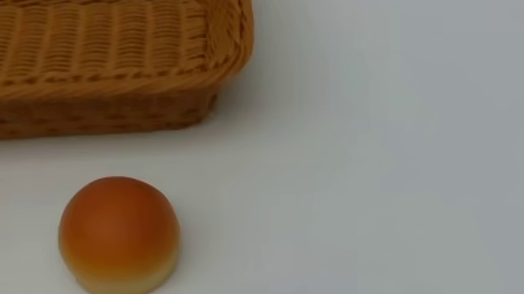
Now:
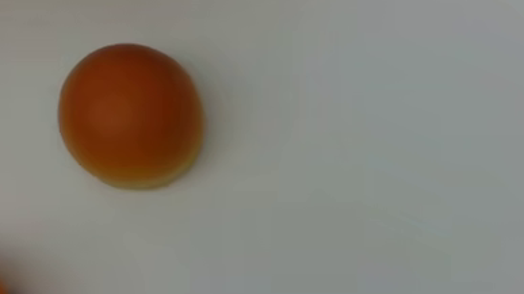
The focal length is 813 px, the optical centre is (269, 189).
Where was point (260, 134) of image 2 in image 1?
[231, 257]
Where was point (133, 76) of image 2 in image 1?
[125, 190]
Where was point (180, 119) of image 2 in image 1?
[163, 228]
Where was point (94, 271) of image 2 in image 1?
out of view
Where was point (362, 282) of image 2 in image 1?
out of view
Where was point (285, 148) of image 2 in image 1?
[252, 266]
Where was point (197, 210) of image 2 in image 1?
out of view
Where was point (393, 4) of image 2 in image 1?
[340, 164]
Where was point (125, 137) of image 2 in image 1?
[115, 235]
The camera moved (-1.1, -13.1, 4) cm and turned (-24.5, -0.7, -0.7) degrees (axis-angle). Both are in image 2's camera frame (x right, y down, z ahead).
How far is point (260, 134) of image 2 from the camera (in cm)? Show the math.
In image 1: (231, 257)
Lens distortion: small
Without the rotation = (231, 257) rotated by (24.5, 0.7, 0.7) degrees = (241, -103)
Disparity in y = -103 - 134 = -237 px
Pixels from centre = -103 - 189 = -292 px
Depth = (focal length · move down - pixels from centre · move ahead) / disparity = (813 · (-13.1) - (-292) · 4) / (-237) = (-10650.3 - (-1168)) / (-237) = -9482.3 / (-237) = 40.0 cm
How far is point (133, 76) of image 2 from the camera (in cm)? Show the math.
In image 1: (125, 190)
Lens distortion: small
Without the rotation = (125, 190) rotated by (24.5, 0.7, 0.7) degrees = (124, -182)
Disparity in y = -182 - 76 = -258 px
Pixels from centre = -182 - 189 = -371 px
Depth = (focal length · move down - pixels from centre · move ahead) / disparity = (813 · (-13.1) - (-371) · 4) / (-258) = (-10650.3 - (-1484)) / (-258) = -9166.3 / (-258) = 35.5 cm
